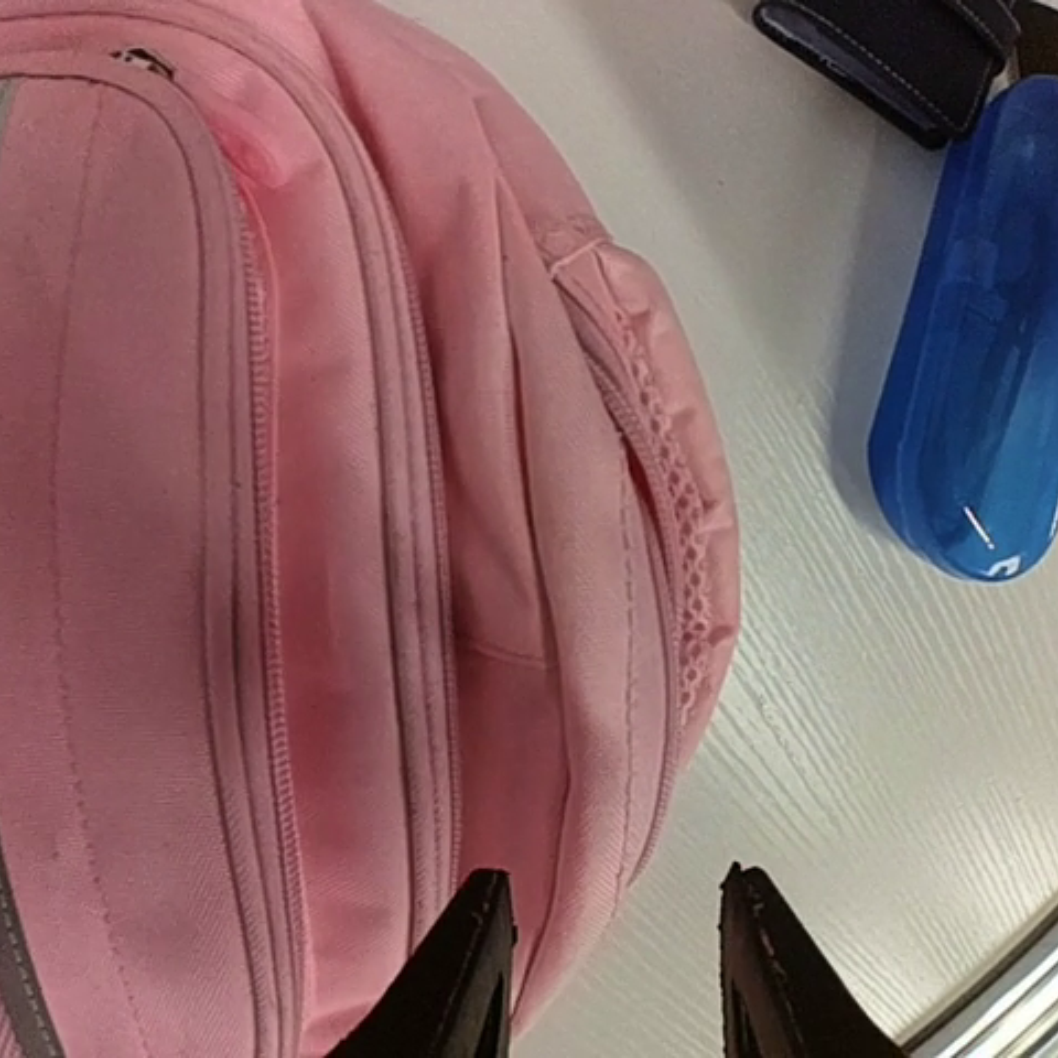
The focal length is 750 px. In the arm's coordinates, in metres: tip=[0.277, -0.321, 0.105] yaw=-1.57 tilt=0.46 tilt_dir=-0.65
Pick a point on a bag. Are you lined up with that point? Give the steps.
Bag: at (340, 571)
Where the gripper would land: (547, 740)
Error right in the picture ≈ -0.041 m
Error up in the picture ≈ 0.037 m
Picture right, in the arm's axes = (cos(yaw), sin(yaw)) = (cos(-1.57), sin(-1.57)) = (0.001, -1.000)
Picture up, in the arm's axes = (-sin(yaw), cos(yaw)) = (1.000, 0.001)
Move = error right × picture right + error up × picture up = -0.041 × (0.001, -1.000) + 0.037 × (1.000, 0.001) = (0.037, 0.041) m
Target = tip + move = (0.277, -0.321) + (0.037, 0.041) = (0.314, -0.280) m
Length of the move = √(0.037² + 0.041²) = 0.055 m
Lined up (within 0.02 m)? 0.055 ≥ 0.02, so no
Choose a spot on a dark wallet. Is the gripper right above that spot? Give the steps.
Dark wallet: at (922, 60)
Where the gripper would land: (547, 740)
Error right in the picture ≈ 0.115 m
Error up in the picture ≈ 0.180 m
Picture right, in the arm's axes = (cos(yaw), sin(yaw)) = (cos(-1.57), sin(-1.57)) = (0.001, -1.000)
Picture up, in the arm's axes = (-sin(yaw), cos(yaw)) = (1.000, 0.001)
Move = error right × picture right + error up × picture up = 0.115 × (0.001, -1.000) + 0.180 × (1.000, 0.001) = (0.180, -0.115) m
Target = tip + move = (0.277, -0.321) + (0.180, -0.115) = (0.457, -0.436) m
Length of the move = √(0.180² + (-0.115)²) = 0.214 m
Lined up (within 0.02 m)? 0.214 ≥ 0.02, so no
